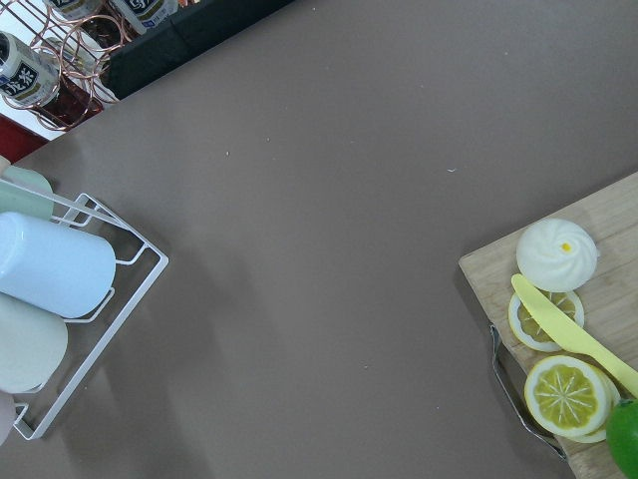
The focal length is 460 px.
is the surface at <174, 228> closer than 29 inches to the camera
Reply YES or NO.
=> YES
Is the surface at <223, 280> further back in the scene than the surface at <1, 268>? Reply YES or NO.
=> YES
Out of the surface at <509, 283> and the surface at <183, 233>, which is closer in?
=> The surface at <509, 283>
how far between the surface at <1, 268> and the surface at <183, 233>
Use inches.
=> 7.0 inches
